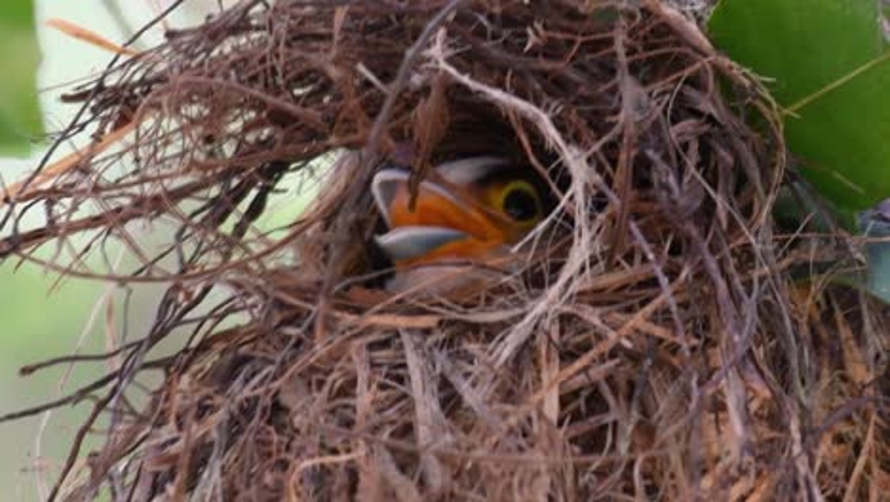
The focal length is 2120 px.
- I want to know how far the bird is from the camera. Give it in centimeters.
- approximately 37.9 cm
